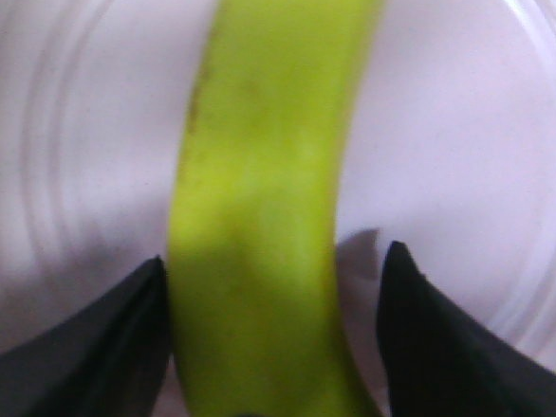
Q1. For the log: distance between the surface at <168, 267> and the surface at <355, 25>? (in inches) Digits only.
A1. 2.8

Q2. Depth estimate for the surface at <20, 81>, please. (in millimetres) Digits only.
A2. 115

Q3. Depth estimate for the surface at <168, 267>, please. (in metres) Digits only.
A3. 0.107

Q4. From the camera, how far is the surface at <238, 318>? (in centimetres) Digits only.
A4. 9.7

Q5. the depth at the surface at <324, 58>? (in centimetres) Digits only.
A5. 10.3

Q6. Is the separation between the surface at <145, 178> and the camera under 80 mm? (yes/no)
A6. No

